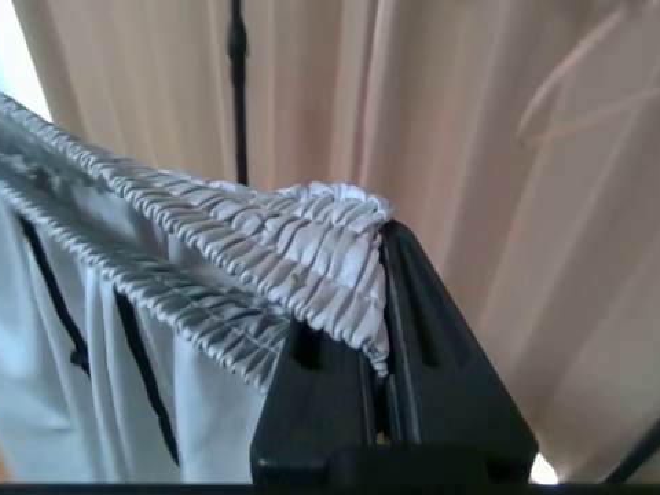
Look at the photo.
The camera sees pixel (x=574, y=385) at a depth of 32.8 in.
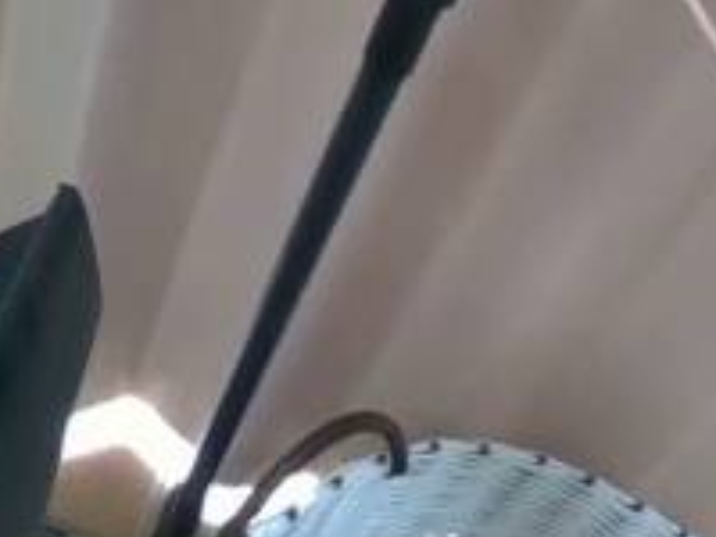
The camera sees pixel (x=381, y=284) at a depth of 40.1 in.
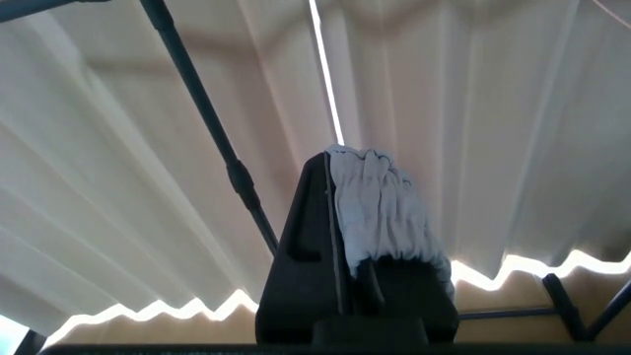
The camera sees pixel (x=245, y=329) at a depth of 45.3 in.
